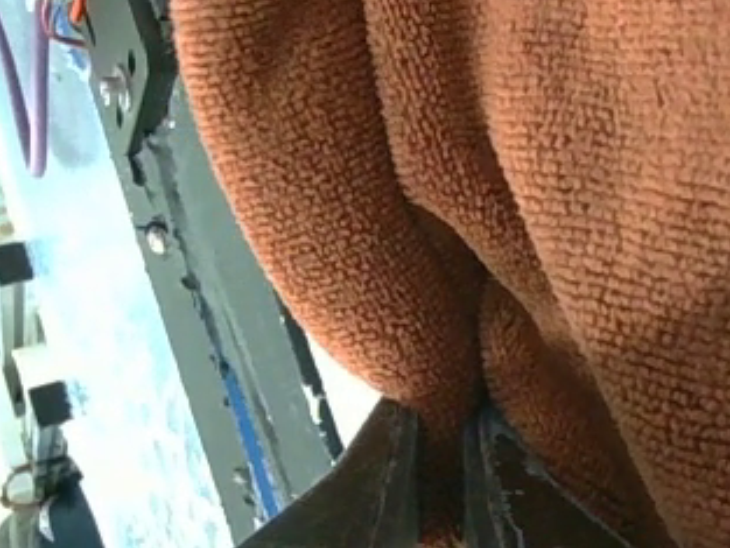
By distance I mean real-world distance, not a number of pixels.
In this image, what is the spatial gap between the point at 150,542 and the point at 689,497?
1.569ft

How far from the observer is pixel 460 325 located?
13.1cm

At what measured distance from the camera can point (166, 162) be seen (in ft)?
1.054

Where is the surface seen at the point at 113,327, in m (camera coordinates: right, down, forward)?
(-0.114, 0.025, 0.473)

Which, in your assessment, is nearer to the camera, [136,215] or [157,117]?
[157,117]

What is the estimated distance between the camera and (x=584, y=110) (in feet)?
0.331

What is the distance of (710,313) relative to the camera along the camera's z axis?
0.288 feet

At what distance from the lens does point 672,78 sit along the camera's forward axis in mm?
90

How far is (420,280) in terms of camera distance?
129mm

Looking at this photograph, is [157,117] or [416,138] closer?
[416,138]

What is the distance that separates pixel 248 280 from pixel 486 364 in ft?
0.504

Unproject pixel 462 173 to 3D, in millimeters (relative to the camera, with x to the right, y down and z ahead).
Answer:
(12, -12, 119)

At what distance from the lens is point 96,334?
52.7 centimetres

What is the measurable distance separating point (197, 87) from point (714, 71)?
0.223ft

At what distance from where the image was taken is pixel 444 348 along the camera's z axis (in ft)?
0.429

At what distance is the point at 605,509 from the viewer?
11.3 cm

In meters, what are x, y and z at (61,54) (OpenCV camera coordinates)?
(-0.125, -0.091, 0.435)

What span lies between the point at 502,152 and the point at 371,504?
0.042 meters

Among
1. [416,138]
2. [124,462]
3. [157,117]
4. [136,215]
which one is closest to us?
[416,138]

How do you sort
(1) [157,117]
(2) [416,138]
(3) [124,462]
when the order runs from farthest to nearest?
(3) [124,462], (1) [157,117], (2) [416,138]
